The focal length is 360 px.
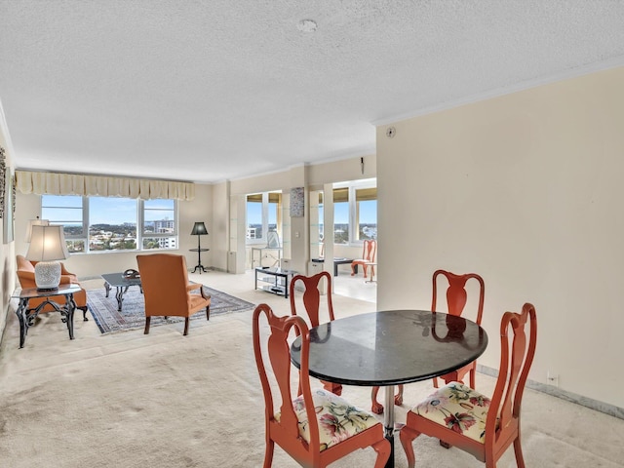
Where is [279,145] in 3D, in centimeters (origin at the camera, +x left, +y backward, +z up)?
(46, -508, 124)

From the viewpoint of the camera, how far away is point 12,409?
2.46m

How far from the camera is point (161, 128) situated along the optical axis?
4.13 m

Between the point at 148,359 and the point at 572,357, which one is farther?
the point at 148,359

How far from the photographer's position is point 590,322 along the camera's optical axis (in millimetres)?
2514

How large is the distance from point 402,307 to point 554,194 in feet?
5.49

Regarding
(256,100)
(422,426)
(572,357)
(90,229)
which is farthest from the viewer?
(90,229)

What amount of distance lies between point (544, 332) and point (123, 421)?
9.89ft

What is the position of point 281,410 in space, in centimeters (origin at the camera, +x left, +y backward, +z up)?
(13, -155, -75)

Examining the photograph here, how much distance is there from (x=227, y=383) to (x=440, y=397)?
1.74 meters

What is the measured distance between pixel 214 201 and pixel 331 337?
8.12 m

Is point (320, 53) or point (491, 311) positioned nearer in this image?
point (320, 53)

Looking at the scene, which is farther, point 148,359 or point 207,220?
point 207,220

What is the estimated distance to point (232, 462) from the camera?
1930 mm

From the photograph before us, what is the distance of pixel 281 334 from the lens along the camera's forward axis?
1.36 meters

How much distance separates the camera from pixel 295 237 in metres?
6.76

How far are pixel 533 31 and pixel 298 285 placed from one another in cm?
551

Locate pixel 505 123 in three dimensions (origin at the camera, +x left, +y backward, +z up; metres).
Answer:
(-1.55, -2.91, 0.89)

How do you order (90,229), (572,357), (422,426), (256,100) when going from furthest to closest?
(90,229), (256,100), (572,357), (422,426)

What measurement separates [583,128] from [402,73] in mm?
1312

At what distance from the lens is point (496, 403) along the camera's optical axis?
145 cm

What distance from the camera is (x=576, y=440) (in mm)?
2125

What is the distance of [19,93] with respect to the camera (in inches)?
119
